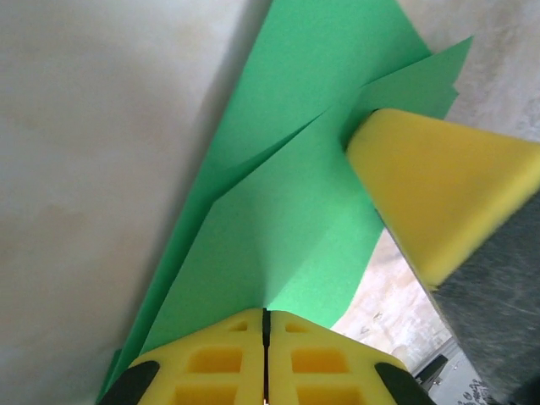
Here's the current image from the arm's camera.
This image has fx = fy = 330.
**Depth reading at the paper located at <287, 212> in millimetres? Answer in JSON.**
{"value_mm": 86}

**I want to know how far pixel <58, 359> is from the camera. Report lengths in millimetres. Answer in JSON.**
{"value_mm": 64}

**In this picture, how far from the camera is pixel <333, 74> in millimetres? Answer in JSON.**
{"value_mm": 76}

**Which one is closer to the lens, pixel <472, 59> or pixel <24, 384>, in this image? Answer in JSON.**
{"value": "pixel <24, 384>"}

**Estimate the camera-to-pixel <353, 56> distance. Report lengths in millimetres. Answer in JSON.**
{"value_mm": 77}

